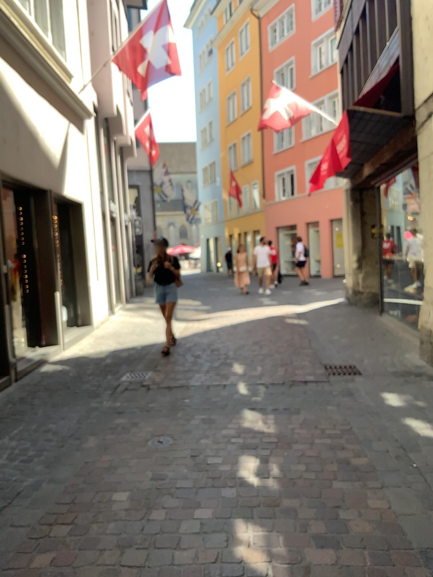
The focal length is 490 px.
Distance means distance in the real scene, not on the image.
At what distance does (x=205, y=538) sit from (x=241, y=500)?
395 millimetres

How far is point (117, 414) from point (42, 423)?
2.01 ft

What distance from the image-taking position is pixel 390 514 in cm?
250

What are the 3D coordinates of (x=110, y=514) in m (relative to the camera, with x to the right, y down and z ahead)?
(-0.57, 1.21, 2.61)

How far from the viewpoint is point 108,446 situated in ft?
11.7

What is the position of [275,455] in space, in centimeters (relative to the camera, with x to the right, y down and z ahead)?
(38, 111, 323)

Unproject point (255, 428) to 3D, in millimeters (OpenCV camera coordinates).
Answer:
(287, 1085, 3754)

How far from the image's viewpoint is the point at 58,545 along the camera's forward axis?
7.77ft

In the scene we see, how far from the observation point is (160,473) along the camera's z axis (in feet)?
10.00

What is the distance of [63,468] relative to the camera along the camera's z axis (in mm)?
3229

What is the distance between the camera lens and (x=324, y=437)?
138 inches

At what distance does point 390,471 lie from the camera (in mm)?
2965

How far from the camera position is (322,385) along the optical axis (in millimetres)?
4879

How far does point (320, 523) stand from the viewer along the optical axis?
95.2 inches
